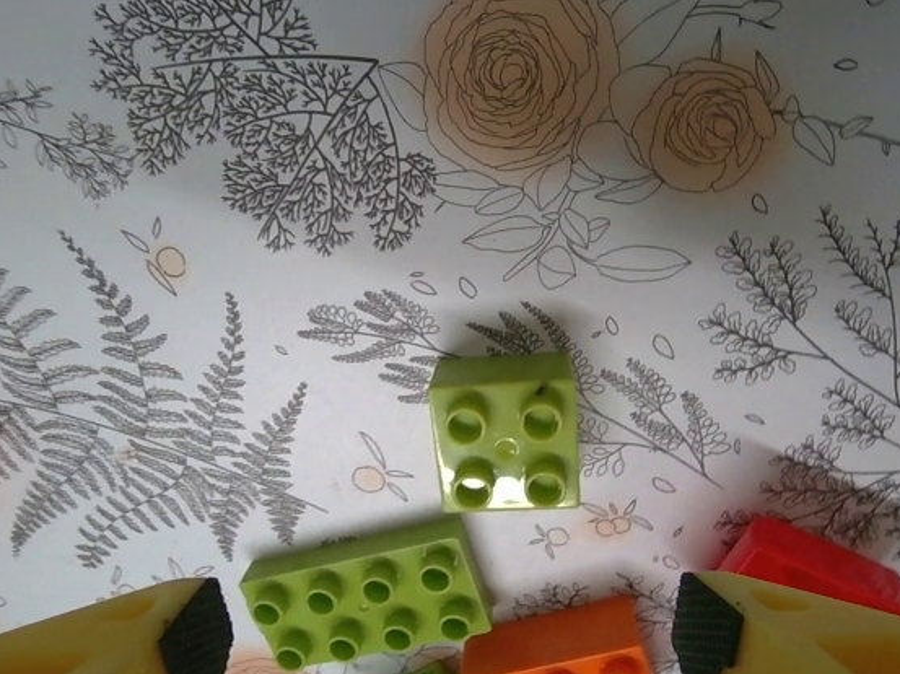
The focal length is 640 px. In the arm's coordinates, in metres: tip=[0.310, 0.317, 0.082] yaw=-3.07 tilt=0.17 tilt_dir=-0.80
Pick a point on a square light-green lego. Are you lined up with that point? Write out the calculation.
Square light-green lego: pixel (506, 430)
Where the gripper would land: (474, 456)
Error right in the image ≈ 0.007 m
Error up in the image ≈ 0.005 m
Image right, in the arm's axes = (cos(yaw), sin(yaw)) = (cos(-3.07), sin(-3.07)) = (-0.997, -0.072)
Image up, in the arm's axes = (-sin(yaw), cos(yaw)) = (0.072, -0.997)
Move = error right × image right + error up × image up = 0.007 × (-0.997, -0.072) + 0.005 × (0.072, -0.997) = (-0.007, -0.005) m
Target = tip + move = (0.310, 0.317) + (-0.007, -0.005) = (0.303, 0.312) m
Length of the move = √((-0.007)² + (-0.005)²) = 0.009 m
Lined up (within 0.02 m)? 0.009 < 0.02, so yes
